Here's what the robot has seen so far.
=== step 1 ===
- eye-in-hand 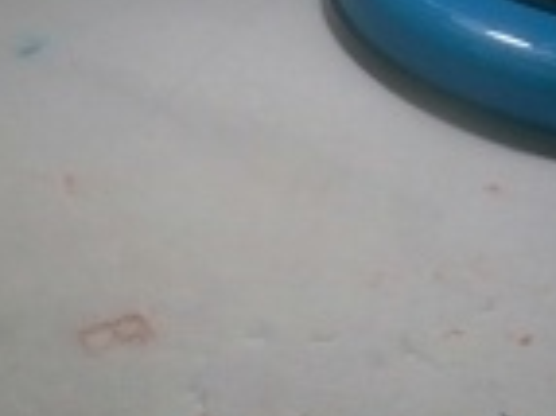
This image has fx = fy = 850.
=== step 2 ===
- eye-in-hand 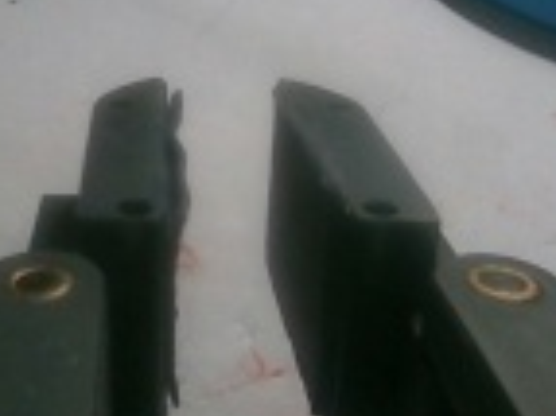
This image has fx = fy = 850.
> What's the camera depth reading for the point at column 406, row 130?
194 millimetres.
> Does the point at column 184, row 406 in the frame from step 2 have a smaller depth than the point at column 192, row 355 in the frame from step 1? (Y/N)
Y.
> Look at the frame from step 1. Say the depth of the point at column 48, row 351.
161 millimetres.
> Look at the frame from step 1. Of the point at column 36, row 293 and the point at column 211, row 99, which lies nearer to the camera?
The point at column 36, row 293.
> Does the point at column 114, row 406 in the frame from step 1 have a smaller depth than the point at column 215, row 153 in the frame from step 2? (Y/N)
Y.
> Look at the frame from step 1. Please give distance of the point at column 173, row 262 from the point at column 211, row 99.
62 millimetres.
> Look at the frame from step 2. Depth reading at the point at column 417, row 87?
204 millimetres.
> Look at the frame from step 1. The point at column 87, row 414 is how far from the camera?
153 millimetres.
